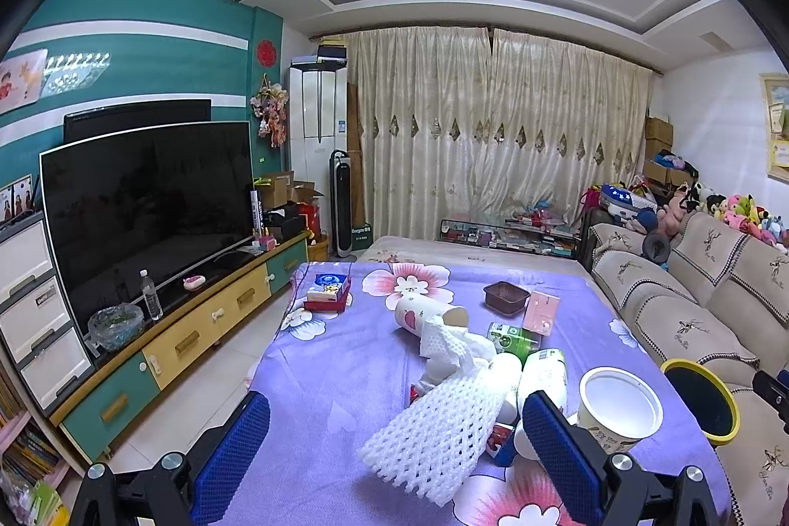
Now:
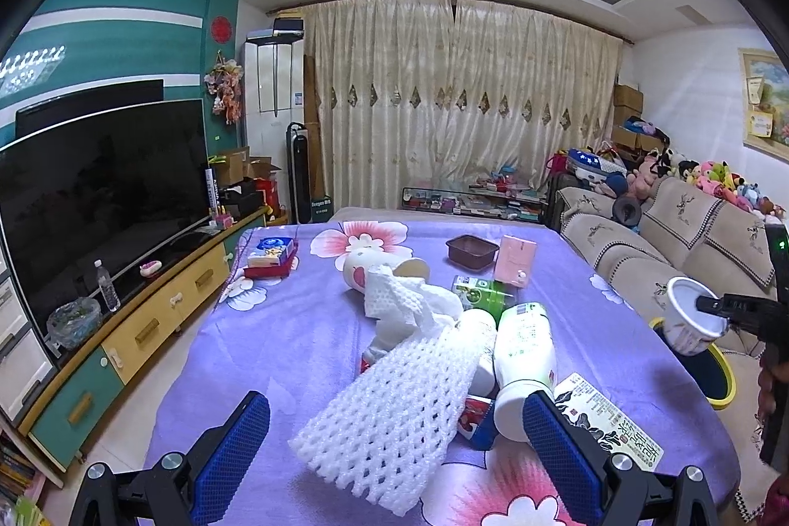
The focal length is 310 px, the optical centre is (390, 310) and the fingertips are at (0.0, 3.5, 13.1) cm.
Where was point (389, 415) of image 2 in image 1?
[436, 434]
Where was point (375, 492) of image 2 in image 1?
[424, 488]
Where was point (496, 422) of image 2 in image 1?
[515, 445]
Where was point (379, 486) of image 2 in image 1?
[427, 483]
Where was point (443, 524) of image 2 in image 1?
[469, 521]
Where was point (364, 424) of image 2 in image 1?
[418, 439]
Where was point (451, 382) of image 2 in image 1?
[484, 411]
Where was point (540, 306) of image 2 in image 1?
[559, 353]
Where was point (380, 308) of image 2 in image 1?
[432, 351]
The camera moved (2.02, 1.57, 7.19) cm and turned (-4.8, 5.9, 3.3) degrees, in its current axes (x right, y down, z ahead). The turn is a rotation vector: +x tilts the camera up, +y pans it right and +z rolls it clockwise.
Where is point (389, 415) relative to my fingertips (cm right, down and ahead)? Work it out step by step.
In image 1: (436, 434)
Lens distortion: too large to triangulate
Depth ≈ 19.3 cm
Right of the camera ≈ -0.1 cm
Down from the camera ≈ 6.8 cm
Offset = (right, down, depth) - fingertips = (-0.1, 6.8, 19.3) - (0.0, 3.5, 13.1) = (-0.1, 3.3, 6.2) cm
Between the fingers? no
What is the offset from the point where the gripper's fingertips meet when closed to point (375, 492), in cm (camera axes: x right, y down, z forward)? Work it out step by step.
In image 1: (424, 488)
Lens distortion: too large to triangulate
Depth ≈ 16.3 cm
Right of the camera ≈ -0.9 cm
Down from the camera ≈ 11.0 cm
Offset = (right, down, depth) - fingertips = (-0.9, 11.0, 16.3) - (0.0, 3.5, 13.1) = (-0.9, 7.5, 3.2) cm
Between the fingers? no
